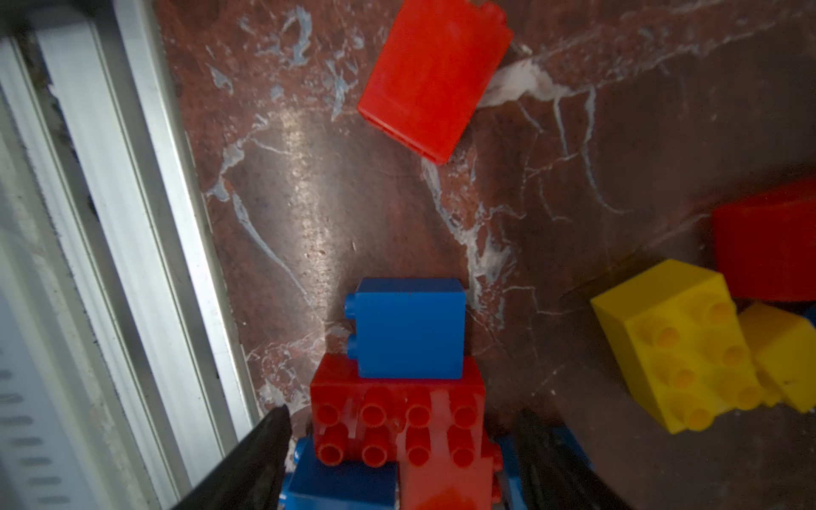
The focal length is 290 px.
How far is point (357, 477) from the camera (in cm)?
10.8
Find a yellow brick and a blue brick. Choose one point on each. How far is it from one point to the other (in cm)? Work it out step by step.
Yellow brick: pixel (680, 349), depth: about 9.5 cm
Blue brick: pixel (408, 328), depth: about 10.2 cm
Difference across the image: about 9.0 cm
Depth difference = 10.2 - 9.5 = 0.7 cm
Distance = sqrt(difference across the image^2 + depth difference^2) = sqrt(9.0^2 + 0.7^2) = 9.0 cm
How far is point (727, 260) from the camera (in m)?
0.105
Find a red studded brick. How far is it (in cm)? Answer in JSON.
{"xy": [398, 410], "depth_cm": 10.5}
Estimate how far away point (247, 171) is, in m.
0.107
